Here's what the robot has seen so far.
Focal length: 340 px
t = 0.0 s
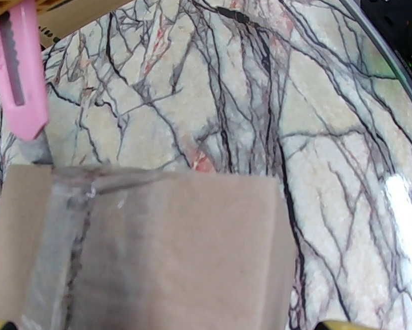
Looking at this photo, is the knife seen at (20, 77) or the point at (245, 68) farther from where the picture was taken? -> The point at (245, 68)
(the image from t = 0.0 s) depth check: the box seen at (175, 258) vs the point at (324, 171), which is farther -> The point at (324, 171)
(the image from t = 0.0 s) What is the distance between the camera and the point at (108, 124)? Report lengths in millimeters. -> 354mm
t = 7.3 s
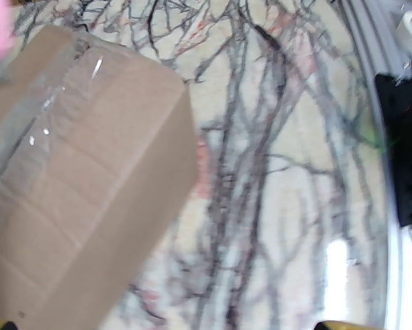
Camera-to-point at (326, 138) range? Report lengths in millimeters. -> 359mm
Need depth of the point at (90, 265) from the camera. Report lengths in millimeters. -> 178mm
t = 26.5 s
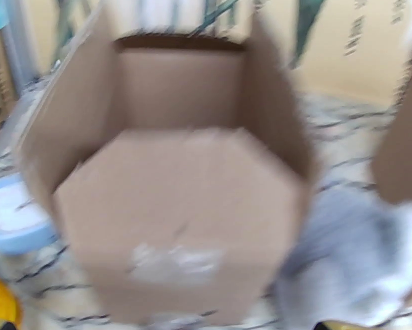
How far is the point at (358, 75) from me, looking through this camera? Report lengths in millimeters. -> 603mm
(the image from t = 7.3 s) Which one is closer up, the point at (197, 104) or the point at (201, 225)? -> The point at (201, 225)
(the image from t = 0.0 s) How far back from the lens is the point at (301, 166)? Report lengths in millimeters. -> 275mm
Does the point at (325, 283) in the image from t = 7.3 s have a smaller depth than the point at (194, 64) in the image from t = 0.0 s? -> Yes
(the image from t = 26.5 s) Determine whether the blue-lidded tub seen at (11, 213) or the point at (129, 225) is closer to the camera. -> The point at (129, 225)
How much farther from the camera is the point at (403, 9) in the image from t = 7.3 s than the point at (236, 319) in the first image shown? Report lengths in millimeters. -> 357mm
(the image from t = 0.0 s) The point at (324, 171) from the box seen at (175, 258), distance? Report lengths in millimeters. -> 198mm
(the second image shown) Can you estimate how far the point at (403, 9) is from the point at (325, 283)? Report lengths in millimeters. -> 477mm
